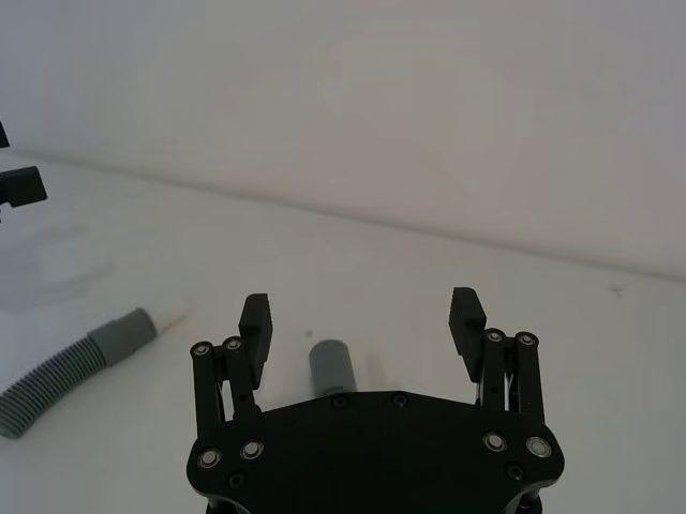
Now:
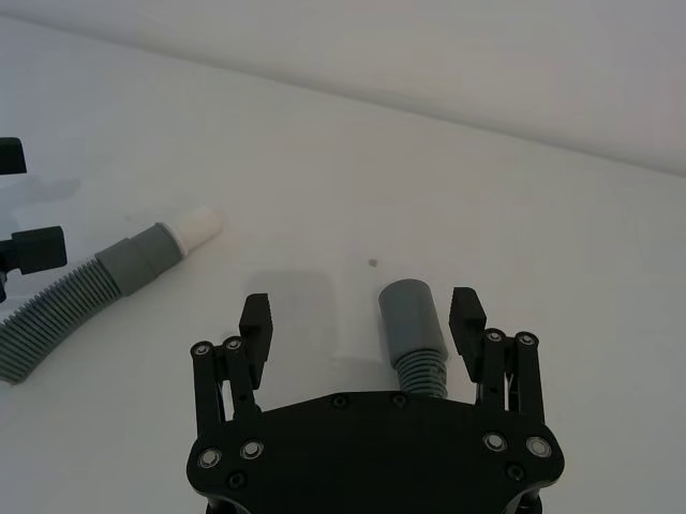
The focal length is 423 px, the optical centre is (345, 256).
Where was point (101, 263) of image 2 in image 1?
[91, 339]
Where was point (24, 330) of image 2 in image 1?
[23, 394]
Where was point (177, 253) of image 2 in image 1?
[152, 331]
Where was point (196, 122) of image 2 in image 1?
[171, 231]
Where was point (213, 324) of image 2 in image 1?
[179, 385]
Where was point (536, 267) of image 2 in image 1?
[434, 330]
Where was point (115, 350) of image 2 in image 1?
[97, 409]
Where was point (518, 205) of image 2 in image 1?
[422, 285]
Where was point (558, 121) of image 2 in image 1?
[454, 222]
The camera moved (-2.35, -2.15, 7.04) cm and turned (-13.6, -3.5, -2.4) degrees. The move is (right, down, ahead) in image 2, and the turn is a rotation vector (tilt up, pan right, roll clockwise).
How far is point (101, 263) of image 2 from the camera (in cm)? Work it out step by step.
Same point in image 1: (91, 339)
Lens distortion: small
Corrected for the turn = (91, 339) rotated by (13.6, 3.5, 2.4) degrees = (127, 227)
Parallax in y = 227 - 263 = -36 px
Pixels from centre = 227 - 256 = -29 px
Depth = (focal length * move down - pixels from centre * move ahead) / parallax = (423 * (-2.15) - (-29) * 7.04) / (-36) = (-909.45 - (-204.16)) / (-36) = -705.29 / (-36) = 19.6 cm
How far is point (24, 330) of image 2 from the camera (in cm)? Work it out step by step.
Same point in image 1: (23, 394)
Lens distortion: small
Corrected for the turn = (23, 394) rotated by (13.6, 3.5, 2.4) degrees = (71, 274)
Parallax in y = 274 - 330 = -56 px
Pixels from centre = 274 - 256 = 18 px
Depth = (focal length * move down - pixels from centre * move ahead) / parallax = (423 * (-2.15) - 18 * 7.04) / (-56) = (-909.45 - 126.72) / (-56) = -1036.17 / (-56) = 18.5 cm
